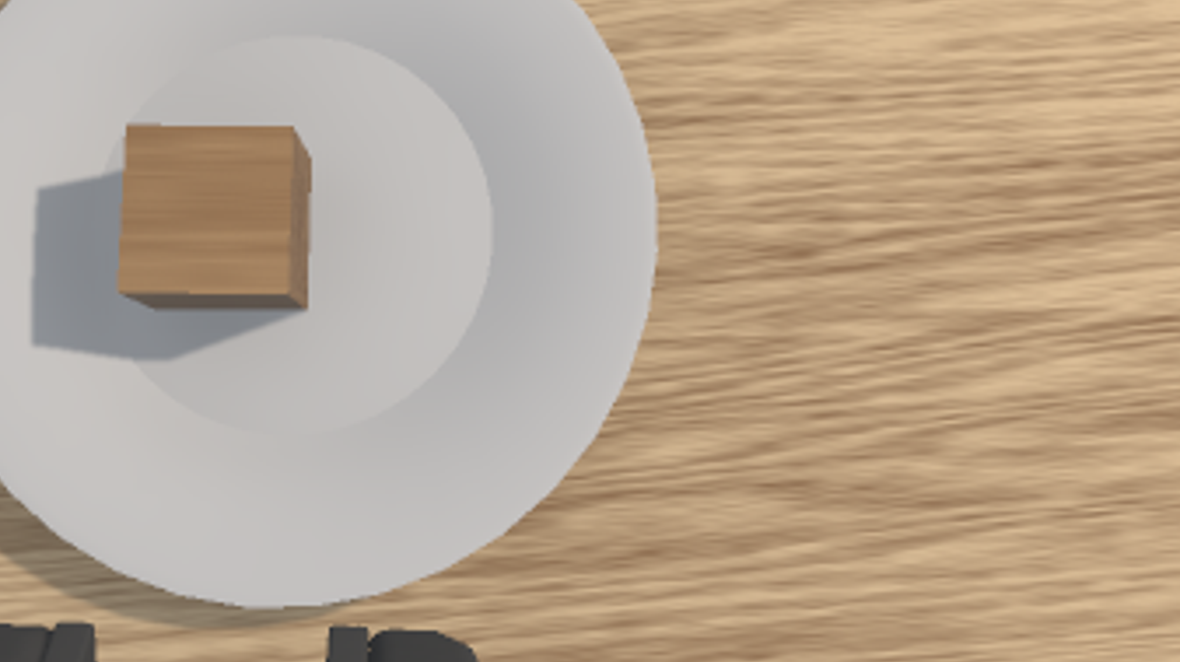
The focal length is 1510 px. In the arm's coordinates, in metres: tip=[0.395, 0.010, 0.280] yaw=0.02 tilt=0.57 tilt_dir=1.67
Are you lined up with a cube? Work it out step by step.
Cube: pixel (215, 218)
Going straight down, the gripper lands at: (411, 510)
Error right in the picture ≈ -0.040 m
Error up in the picture ≈ 0.058 m
Picture right, in the arm's axes = (cos(yaw), sin(yaw)) = (cos(0.02), sin(0.02)) = (1.000, 0.020)
Picture up, in the arm's axes = (-sin(yaw), cos(yaw)) = (-0.020, 1.000)
Move = error right * picture right + error up * picture up = -0.040 * (1.000, 0.020) + 0.058 * (-0.020, 1.000) = (-0.041, 0.057) m
Goal = tip + move = (0.395, 0.010) + (-0.041, 0.057) = (0.354, 0.067) m
Distance to move = sqrt((-0.041)^2 + 0.057^2) = 0.070 m
Lined up (within 0.02 m)? 0.070 >= 0.02, so no
